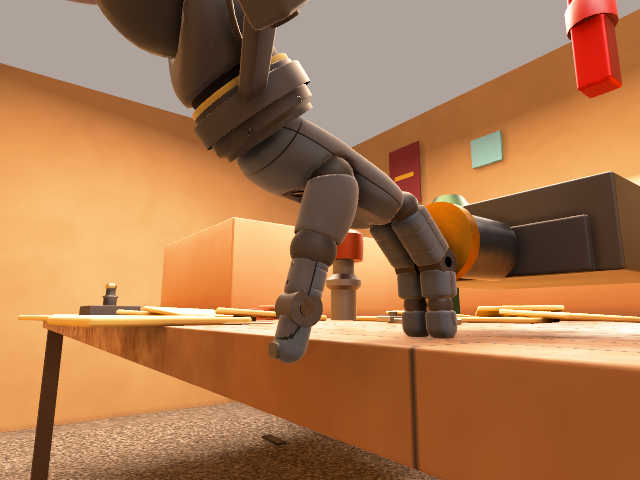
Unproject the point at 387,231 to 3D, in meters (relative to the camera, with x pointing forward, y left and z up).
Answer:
(0.249, -0.041, 0.005)

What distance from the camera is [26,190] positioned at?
2.923 meters

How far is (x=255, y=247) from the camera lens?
1442 mm

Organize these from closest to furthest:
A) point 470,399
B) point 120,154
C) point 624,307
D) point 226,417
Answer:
point 470,399 < point 624,307 < point 226,417 < point 120,154

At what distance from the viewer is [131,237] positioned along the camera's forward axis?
3.297m

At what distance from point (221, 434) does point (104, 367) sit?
3.578 ft

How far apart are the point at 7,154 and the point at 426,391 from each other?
3568 millimetres

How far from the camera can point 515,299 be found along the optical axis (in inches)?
45.83

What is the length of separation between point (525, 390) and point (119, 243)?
3504 millimetres

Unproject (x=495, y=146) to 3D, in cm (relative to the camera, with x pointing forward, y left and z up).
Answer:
(300.5, -127.3, 67.8)

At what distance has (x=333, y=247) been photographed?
0.656 feet

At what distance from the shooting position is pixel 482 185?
309.0cm

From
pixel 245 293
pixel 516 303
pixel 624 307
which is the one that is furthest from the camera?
pixel 245 293

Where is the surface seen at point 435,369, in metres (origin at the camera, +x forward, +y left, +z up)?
(0.169, -0.047, -0.053)

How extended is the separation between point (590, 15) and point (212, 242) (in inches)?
55.62

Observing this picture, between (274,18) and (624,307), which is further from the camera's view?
(624,307)

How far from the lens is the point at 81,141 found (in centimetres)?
317.8

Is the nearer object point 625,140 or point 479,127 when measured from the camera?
point 625,140

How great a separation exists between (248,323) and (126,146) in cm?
331.3

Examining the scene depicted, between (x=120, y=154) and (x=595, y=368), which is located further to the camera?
(x=120, y=154)

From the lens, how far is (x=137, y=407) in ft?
10.341

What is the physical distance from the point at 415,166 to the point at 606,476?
3636 mm

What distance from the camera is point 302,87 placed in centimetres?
20.7
